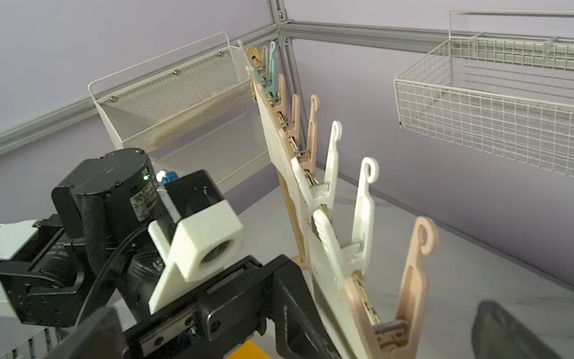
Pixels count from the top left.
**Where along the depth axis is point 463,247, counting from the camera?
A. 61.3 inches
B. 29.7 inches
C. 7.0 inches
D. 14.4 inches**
B

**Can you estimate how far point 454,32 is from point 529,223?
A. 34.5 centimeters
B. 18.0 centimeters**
A

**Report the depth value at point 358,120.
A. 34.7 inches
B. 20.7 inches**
A

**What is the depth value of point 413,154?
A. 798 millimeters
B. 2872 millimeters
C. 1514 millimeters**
A

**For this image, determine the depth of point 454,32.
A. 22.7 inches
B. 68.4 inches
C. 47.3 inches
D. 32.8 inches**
A

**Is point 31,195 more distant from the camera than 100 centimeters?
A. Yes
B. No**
B

